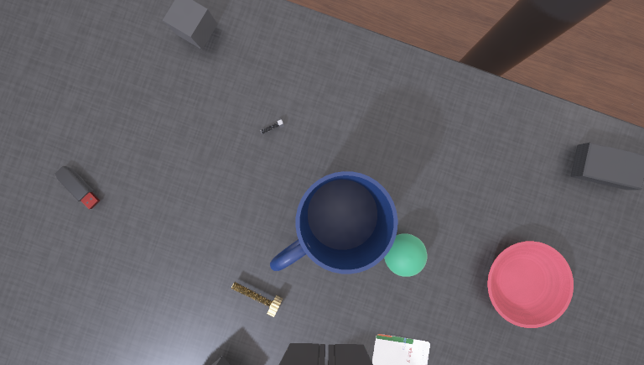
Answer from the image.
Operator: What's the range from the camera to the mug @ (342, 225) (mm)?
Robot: about 358 mm
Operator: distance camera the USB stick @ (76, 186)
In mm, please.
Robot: about 360 mm
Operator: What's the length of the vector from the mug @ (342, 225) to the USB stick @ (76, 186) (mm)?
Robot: about 261 mm
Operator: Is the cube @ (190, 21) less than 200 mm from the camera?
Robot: no
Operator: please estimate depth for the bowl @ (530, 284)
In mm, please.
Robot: about 352 mm
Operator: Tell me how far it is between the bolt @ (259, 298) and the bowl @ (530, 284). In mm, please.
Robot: about 265 mm
